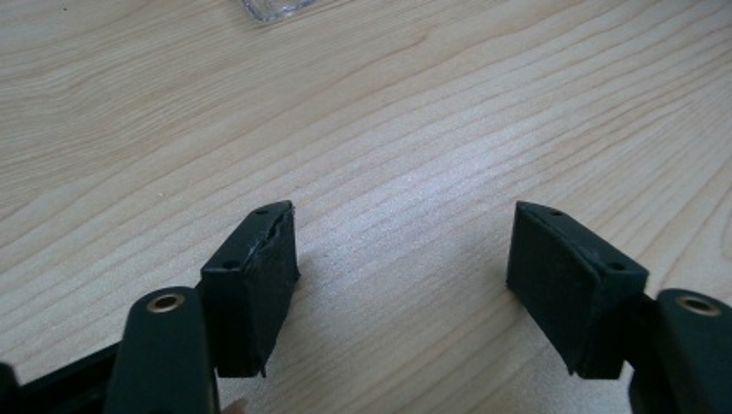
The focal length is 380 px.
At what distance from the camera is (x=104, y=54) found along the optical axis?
0.15m

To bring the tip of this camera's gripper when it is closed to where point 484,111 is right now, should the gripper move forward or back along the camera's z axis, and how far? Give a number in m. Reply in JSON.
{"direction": "forward", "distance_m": 0.025}

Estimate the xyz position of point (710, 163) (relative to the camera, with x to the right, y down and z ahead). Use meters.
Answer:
(0.117, -0.015, 0.126)

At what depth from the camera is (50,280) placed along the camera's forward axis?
10.5 centimetres

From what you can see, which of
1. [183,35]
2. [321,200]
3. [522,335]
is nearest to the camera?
[522,335]

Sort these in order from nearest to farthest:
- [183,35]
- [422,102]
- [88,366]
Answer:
1. [88,366]
2. [422,102]
3. [183,35]

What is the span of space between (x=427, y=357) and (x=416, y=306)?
13 millimetres

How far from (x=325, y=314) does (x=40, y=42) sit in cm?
17.1

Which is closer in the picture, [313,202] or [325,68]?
[313,202]

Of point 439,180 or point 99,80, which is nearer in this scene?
point 439,180

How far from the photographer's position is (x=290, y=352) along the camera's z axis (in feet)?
0.32

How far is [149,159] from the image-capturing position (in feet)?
0.41

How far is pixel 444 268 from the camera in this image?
10.8cm

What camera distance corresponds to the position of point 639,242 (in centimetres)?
11.1

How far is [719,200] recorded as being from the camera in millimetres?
118

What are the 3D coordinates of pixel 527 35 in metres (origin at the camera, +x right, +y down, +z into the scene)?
(0.070, -0.074, 0.160)

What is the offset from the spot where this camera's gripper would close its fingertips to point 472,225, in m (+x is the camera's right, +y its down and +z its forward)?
(0.022, -0.001, 0.002)

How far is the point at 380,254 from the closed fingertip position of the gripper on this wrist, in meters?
0.01

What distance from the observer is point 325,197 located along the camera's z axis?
11.9cm

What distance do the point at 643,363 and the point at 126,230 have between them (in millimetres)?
130

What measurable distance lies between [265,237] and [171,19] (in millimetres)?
142

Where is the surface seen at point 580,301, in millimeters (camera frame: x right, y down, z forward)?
(39, 17, 67)

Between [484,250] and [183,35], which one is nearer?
[484,250]

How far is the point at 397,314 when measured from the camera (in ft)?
0.33

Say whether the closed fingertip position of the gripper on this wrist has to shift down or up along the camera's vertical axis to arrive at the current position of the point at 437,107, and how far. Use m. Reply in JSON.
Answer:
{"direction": "up", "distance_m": 0.043}

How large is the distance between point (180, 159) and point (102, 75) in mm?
59

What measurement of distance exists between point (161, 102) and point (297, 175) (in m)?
0.06
